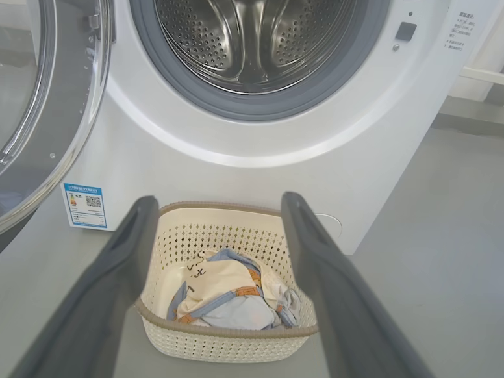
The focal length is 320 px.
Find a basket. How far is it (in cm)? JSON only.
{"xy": [201, 225], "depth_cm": 56.5}
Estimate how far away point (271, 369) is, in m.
0.47
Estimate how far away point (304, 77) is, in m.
0.46
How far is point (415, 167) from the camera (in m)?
0.98
